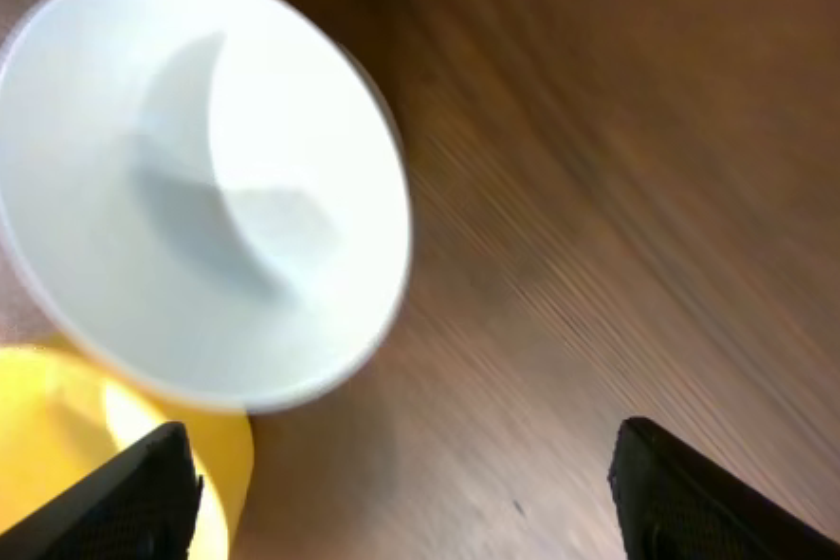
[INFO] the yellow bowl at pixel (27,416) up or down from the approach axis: down
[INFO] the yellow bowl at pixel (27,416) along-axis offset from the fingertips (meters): 0.13
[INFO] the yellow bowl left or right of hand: left
